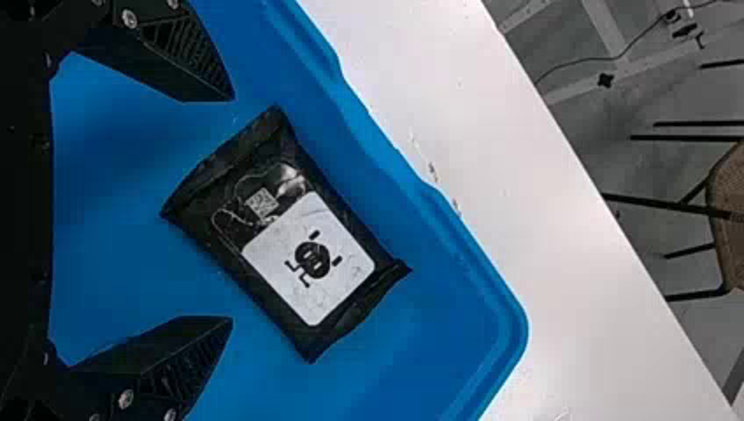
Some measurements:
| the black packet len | 13.8 centimeters |
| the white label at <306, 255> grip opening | 5.5 centimeters |
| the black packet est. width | 8.1 centimeters |
